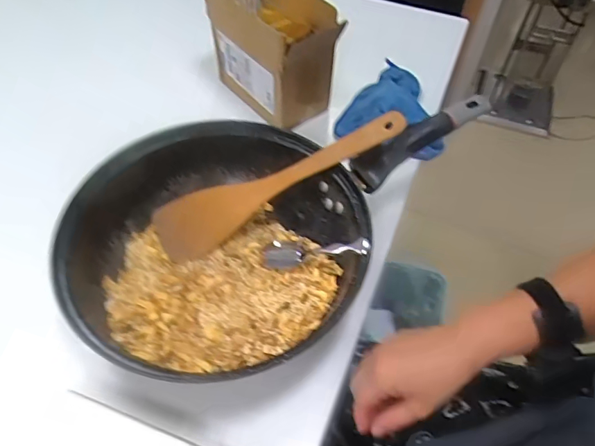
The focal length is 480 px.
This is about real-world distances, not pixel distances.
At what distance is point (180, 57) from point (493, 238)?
59.52 inches

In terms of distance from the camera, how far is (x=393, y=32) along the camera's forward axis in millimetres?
1018

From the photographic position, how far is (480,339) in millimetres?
411

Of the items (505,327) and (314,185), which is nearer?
(505,327)

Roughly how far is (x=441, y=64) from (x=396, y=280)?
522 mm

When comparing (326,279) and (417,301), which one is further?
(417,301)

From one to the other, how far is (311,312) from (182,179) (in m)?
0.25

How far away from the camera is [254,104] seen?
74.2cm

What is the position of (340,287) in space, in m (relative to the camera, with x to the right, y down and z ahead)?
(0.047, 0.070, 0.516)

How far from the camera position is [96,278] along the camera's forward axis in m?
0.52

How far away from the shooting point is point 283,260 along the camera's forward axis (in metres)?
0.56

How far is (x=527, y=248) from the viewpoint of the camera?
1.93 metres

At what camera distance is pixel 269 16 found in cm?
72.0

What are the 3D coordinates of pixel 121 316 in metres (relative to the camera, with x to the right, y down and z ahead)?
(-0.182, 0.097, 0.493)

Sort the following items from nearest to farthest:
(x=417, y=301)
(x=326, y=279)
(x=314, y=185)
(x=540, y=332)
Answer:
(x=540, y=332) → (x=326, y=279) → (x=314, y=185) → (x=417, y=301)

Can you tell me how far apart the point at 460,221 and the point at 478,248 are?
0.15 metres

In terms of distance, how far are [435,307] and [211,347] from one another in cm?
80.6

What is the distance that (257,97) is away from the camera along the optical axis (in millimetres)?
720

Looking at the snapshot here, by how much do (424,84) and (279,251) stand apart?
83.2 centimetres

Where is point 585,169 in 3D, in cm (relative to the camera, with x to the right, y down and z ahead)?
(115.5, -21.5, 191.1)

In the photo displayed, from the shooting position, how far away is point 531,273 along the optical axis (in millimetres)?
1977

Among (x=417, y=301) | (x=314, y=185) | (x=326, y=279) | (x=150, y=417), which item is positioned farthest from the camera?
(x=417, y=301)
